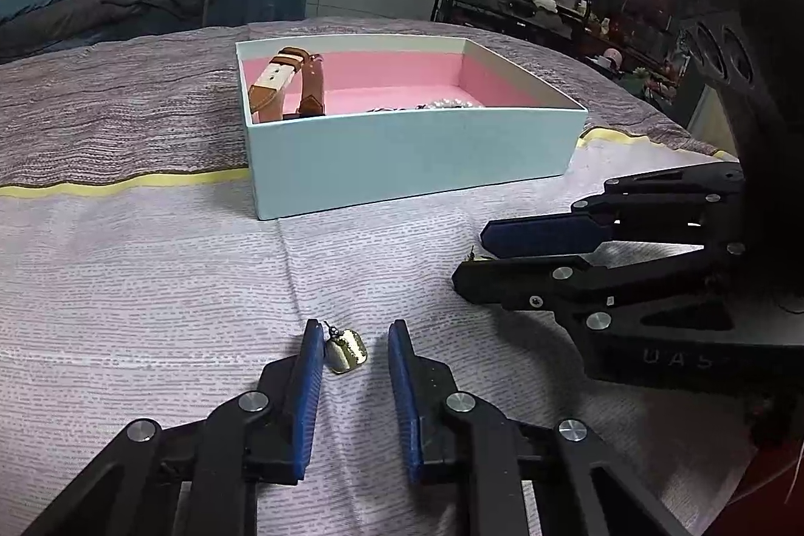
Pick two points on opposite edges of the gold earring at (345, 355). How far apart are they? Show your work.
Real span ~ 1.5 cm
Edges: (345, 373), (346, 329)
Span in the image = sqrt((346 - 345)**2 + (373 - 329)**2) = 44 px
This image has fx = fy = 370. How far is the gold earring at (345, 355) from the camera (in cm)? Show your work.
Depth = focal length * real span / span in the image = 370 * 1.5 / 44 = 12.6 cm
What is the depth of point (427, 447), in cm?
6.6
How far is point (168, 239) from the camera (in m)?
0.153
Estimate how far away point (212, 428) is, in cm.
6.7
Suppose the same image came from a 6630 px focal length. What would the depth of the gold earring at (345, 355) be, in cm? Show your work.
Depth = focal length * real span / span in the image = 6630 * 1.5 / 44 = 226.0 cm
